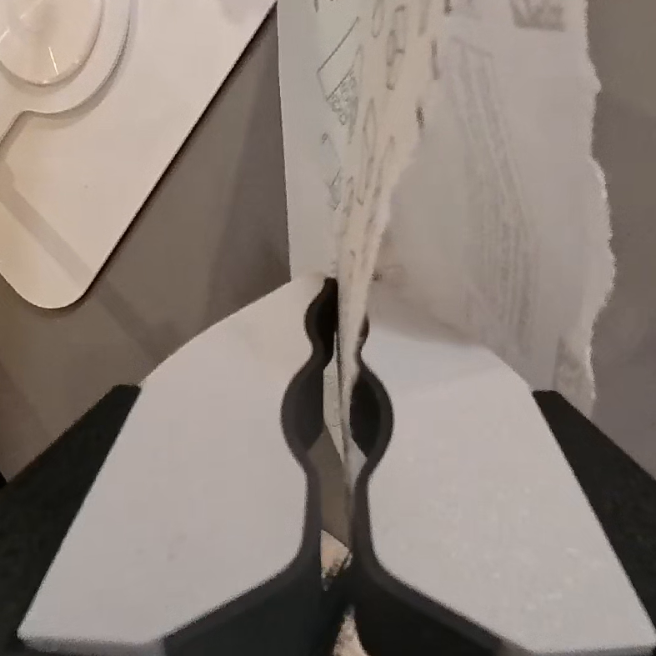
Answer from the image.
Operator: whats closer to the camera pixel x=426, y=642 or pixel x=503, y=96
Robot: pixel x=426, y=642
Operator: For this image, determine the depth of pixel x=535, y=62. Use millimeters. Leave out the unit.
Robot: 86
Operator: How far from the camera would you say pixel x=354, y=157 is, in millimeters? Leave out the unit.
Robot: 113
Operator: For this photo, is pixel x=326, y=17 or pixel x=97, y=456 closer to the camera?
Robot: pixel x=97, y=456
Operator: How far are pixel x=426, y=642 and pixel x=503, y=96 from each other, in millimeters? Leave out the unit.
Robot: 68
